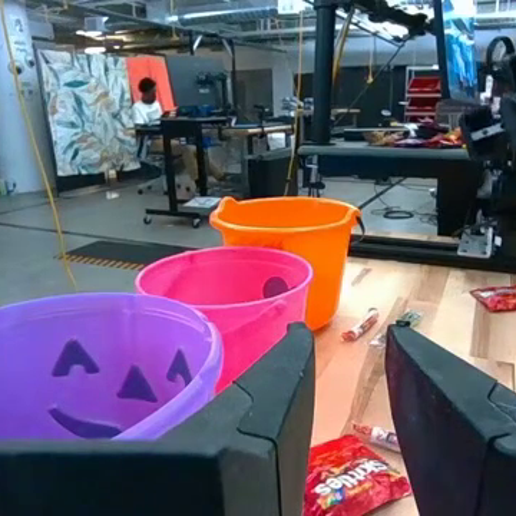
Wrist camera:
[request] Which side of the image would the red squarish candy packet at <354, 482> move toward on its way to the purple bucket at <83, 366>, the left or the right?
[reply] Left.
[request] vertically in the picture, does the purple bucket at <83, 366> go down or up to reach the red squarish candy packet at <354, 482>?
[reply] Down.
